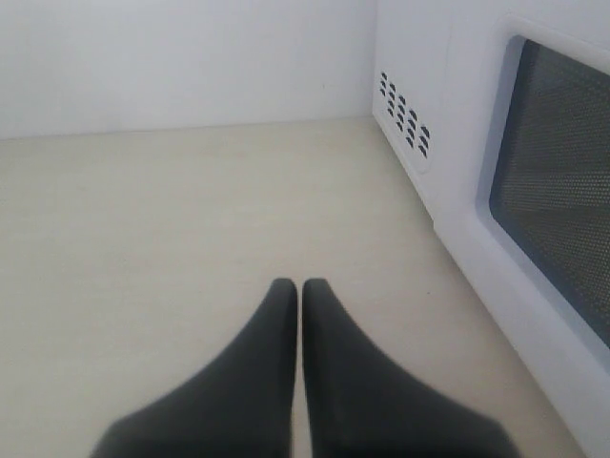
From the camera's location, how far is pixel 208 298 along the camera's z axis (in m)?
0.376

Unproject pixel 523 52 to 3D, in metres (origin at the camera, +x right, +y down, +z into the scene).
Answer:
(0.125, -0.088, 0.268)

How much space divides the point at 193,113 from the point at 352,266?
1.113 feet

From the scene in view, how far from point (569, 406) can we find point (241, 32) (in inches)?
19.46

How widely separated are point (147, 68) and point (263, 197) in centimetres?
23.8

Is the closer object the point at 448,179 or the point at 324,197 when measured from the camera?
the point at 448,179

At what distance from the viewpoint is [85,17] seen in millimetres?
544

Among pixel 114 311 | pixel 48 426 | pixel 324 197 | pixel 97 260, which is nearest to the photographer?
pixel 48 426

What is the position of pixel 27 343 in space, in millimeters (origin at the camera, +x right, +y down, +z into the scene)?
(-201, 98, 345)

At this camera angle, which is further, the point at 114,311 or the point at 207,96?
the point at 207,96

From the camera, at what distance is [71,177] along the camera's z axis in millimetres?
546

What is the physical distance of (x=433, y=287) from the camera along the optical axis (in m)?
0.378

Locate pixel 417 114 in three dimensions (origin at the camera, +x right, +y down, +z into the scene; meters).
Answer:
(0.108, -0.087, 0.441)

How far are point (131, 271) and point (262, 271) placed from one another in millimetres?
114

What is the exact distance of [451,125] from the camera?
366 millimetres

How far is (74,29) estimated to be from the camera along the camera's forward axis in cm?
55.0

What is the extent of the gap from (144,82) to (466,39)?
0.413m

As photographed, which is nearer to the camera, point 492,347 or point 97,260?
point 492,347

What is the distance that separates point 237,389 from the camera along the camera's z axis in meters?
0.066

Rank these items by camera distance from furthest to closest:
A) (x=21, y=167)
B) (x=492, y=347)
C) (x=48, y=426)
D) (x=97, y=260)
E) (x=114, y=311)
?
(x=21, y=167)
(x=97, y=260)
(x=114, y=311)
(x=492, y=347)
(x=48, y=426)

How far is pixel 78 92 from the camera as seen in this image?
1.952 feet

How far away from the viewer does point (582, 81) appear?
0.230 metres

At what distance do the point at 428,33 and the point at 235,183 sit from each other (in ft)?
0.820
